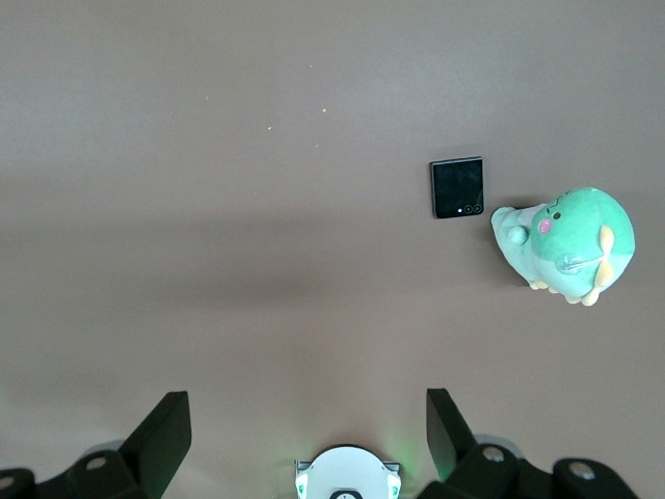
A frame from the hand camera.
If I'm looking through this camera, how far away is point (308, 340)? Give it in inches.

Somewhere near 25.8 inches.

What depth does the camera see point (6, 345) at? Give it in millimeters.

Estimated at 687 millimeters.

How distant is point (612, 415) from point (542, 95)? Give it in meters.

I'd say 0.532 meters.

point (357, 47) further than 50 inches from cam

no

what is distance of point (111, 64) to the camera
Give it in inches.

It's about 22.2 inches away.

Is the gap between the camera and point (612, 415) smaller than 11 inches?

no

